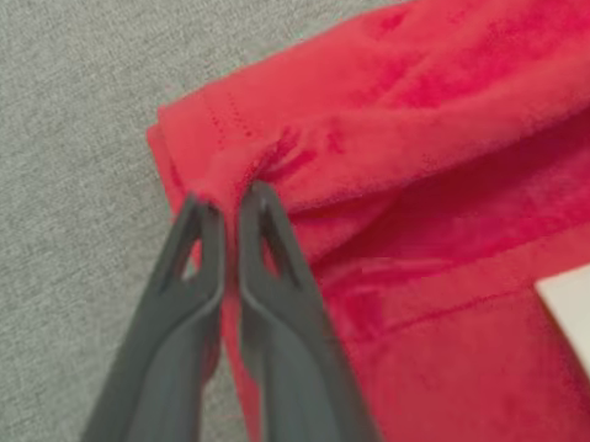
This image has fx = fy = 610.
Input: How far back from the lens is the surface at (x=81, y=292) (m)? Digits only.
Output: 0.152
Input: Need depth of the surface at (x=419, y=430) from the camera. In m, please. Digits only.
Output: 0.123
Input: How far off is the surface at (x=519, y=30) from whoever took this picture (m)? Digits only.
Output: 0.143
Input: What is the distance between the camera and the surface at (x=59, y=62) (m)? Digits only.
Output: 0.179
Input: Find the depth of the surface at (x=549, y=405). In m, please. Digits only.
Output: 0.123
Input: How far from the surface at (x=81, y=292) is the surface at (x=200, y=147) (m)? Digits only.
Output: 0.049
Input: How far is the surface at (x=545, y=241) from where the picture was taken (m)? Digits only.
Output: 0.136
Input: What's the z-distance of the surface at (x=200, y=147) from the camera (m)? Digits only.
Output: 0.147
